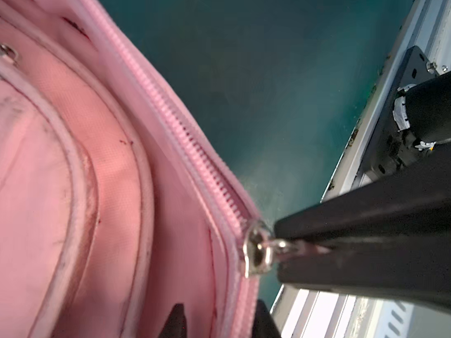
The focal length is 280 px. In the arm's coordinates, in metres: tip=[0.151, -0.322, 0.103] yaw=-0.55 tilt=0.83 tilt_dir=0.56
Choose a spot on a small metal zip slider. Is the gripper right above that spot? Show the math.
Small metal zip slider: pixel (2, 49)
Spot straight below the gripper: (220, 298)
Gap right in the picture ≈ -0.087 m
Gap up in the picture ≈ 0.097 m
Picture right, in the arm's axes = (cos(yaw), sin(yaw)) = (cos(-0.55), sin(-0.55)) = (0.853, -0.523)
Picture up, in the arm's axes = (-sin(yaw), cos(yaw)) = (0.523, 0.853)
Move = gap right × picture right + gap up × picture up = -0.087 × (0.853, -0.523) + 0.097 × (0.523, 0.853) = (-0.023, 0.128) m
New position = tip + move = (0.151, -0.322) + (-0.023, 0.128) = (0.128, -0.194) m
Distance to move = √((-0.023)² + 0.128²) = 0.130 m
Lined up (within 0.02 m)? 0.130 ≥ 0.02, so no
